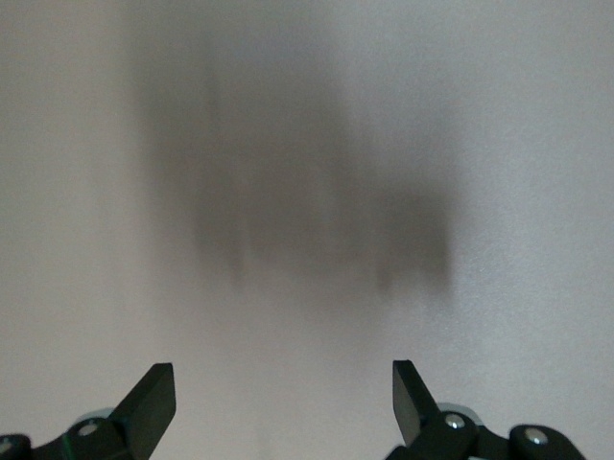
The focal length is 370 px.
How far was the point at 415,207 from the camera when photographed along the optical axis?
213mm

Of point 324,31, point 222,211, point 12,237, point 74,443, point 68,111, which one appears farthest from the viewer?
point 12,237

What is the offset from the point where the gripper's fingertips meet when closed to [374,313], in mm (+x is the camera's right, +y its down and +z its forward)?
(50, -10, 60)

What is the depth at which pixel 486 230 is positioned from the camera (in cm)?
20.4

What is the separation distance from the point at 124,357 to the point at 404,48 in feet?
0.924

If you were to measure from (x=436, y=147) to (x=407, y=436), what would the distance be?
14.8cm

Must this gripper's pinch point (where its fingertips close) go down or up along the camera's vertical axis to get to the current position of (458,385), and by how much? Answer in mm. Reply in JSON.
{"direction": "down", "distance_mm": 30}

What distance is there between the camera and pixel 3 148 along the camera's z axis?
11.26 inches

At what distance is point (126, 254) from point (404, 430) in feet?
0.720

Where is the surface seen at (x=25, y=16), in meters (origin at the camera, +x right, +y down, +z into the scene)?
(-0.208, -0.157, 0.270)

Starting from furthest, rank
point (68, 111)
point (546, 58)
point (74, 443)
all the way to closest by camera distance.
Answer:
point (68, 111) → point (546, 58) → point (74, 443)

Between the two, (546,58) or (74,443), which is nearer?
(74,443)

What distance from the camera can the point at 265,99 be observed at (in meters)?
0.230

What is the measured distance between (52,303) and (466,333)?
30.0cm

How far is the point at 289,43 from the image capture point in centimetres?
22.3

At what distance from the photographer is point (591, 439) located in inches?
7.84

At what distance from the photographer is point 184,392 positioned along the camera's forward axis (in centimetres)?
26.2

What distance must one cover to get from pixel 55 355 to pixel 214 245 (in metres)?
0.168

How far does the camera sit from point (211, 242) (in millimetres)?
247

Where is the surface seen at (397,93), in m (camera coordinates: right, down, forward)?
(0.050, -0.079, 0.210)

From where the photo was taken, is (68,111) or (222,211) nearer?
(222,211)

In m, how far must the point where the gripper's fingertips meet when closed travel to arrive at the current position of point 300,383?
0.084

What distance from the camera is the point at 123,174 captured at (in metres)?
0.260

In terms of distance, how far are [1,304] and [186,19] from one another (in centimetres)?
26.8

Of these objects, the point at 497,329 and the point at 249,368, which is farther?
the point at 249,368

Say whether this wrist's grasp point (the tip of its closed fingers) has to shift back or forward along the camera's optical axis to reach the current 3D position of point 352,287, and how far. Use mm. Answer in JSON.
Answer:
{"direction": "forward", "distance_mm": 62}

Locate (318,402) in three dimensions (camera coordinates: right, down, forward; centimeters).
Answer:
(0.6, 10.9, 23.7)
